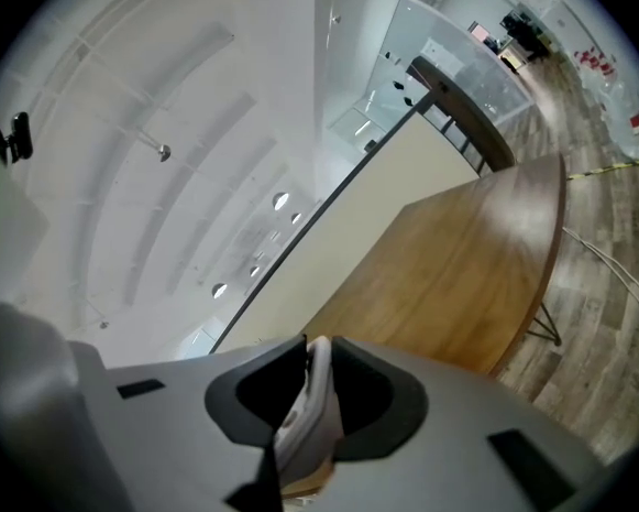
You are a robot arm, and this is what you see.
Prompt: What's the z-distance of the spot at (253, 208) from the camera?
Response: About 14.6ft.

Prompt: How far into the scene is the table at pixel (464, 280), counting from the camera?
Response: About 0.7ft.

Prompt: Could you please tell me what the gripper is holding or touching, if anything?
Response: The gripper appears to be holding a whitish object between its dark fingers.

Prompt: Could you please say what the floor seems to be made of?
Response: It seems to be made of wood or wood-look planks.

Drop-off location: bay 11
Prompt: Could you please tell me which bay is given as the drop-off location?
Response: Bay 11

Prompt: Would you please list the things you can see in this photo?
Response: In view are a gripper with dark fingers, brown tables, a pale divider panel, a floor with a plank pattern, white cables, and a white ceiling with lights.

